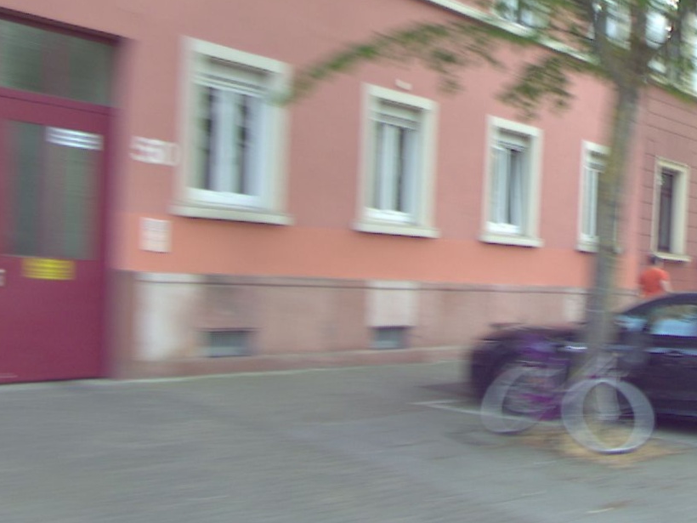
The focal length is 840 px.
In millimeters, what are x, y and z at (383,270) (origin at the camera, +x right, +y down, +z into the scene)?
(512, 124, 11815)

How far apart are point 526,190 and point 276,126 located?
5.01m

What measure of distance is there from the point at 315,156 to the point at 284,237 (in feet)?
3.54

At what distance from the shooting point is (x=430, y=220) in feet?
40.5

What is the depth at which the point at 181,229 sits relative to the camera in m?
9.86

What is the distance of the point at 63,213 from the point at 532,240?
7.03 meters

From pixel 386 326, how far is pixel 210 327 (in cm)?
279

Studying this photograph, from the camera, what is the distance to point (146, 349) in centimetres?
965

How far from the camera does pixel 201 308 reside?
32.9 feet

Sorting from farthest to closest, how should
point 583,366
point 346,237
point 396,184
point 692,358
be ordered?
point 396,184 → point 346,237 → point 692,358 → point 583,366

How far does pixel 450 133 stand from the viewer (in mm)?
12533

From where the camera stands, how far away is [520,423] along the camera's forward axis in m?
7.32

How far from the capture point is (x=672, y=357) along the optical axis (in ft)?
26.0

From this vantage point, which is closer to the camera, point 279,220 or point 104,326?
point 104,326

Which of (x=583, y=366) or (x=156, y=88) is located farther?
(x=156, y=88)

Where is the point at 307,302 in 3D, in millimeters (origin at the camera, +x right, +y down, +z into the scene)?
(-491, 505, 10979)

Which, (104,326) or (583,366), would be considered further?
(104,326)

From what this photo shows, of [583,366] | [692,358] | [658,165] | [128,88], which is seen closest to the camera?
[583,366]

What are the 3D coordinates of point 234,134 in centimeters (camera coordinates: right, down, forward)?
(-156, -172, 1245)

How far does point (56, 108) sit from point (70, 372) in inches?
102

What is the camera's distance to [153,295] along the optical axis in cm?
969

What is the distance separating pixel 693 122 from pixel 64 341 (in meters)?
13.3

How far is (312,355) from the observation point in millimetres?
10985
